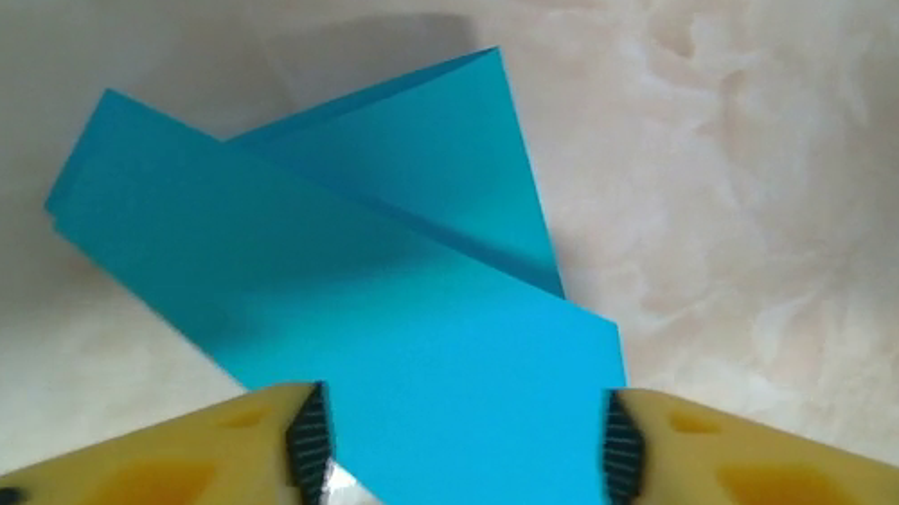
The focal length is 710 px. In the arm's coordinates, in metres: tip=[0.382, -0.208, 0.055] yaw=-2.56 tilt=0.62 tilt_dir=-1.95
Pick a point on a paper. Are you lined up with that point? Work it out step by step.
Paper: at (358, 247)
Where the gripper would land, going straight down: (394, 360)
Gap right in the image ≈ -0.007 m
Gap up in the image ≈ 0.020 m
Image right, in the arm's axes = (cos(yaw), sin(yaw)) = (cos(-2.56), sin(-2.56)) = (-0.836, -0.549)
Image up, in the arm's axes = (-sin(yaw), cos(yaw)) = (0.549, -0.836)
Move = gap right × image right + gap up × image up = -0.007 × (-0.836, -0.549) + 0.020 × (0.549, -0.836) = (0.017, -0.013) m
New position = tip + move = (0.382, -0.208) + (0.017, -0.013) = (0.399, -0.221) m
Length of the move = √(0.017² + (-0.013)²) = 0.021 m
Lined up (within 0.02 m)? 0.021 ≥ 0.02, so no
